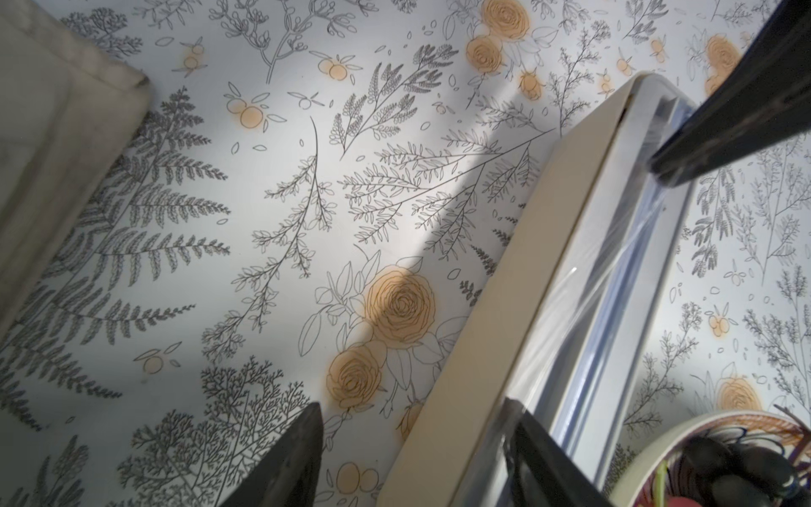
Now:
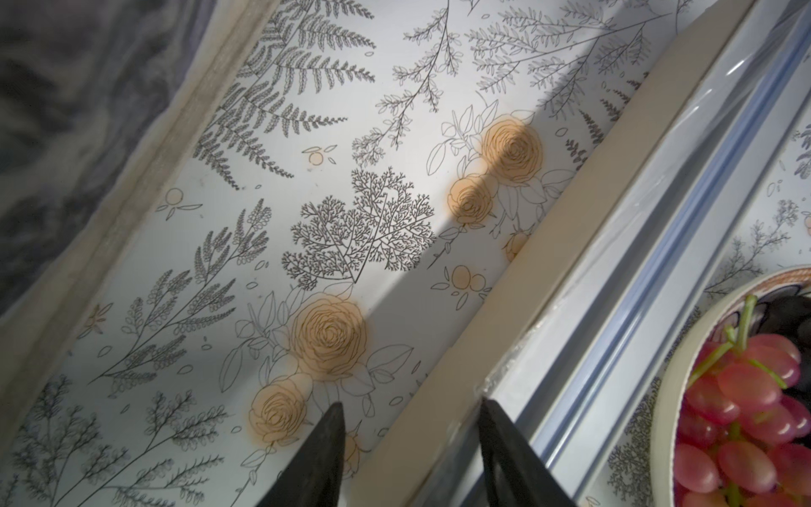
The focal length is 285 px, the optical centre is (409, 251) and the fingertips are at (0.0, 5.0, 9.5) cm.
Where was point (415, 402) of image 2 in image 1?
out of view
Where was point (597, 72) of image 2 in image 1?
[487, 201]
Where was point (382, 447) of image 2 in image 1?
out of view
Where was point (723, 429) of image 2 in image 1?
out of view
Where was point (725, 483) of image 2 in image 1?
out of view
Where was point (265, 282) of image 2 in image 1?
out of view
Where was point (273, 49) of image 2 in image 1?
[95, 234]
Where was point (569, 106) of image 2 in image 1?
[460, 243]
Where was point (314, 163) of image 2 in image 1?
[151, 371]
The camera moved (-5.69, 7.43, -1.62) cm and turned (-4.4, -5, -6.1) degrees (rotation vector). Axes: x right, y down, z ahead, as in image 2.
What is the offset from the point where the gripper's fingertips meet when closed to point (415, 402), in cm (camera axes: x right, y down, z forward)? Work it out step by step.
In image 1: out of view, so can't triangulate
Depth by eye ≈ 14.6 cm
Right of the camera ≈ 0.3 cm
Down from the camera ≈ 7.2 cm
Offset = (right, down, depth) - fingertips = (0.3, 7.2, 14.6) - (0.0, 5.0, 9.5) = (0.3, 2.2, 5.1) cm
Between the fingers? no
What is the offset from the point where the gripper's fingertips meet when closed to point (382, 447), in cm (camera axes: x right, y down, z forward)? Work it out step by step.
In image 1: out of view, so can't triangulate
Depth by eye ≈ 14.2 cm
Right of the camera ≈ -1.3 cm
Down from the camera ≈ 9.1 cm
Offset = (right, down, depth) - fingertips = (-1.3, 9.1, 14.2) - (0.0, 5.0, 9.5) = (-1.3, 4.1, 4.7) cm
Between the fingers? no
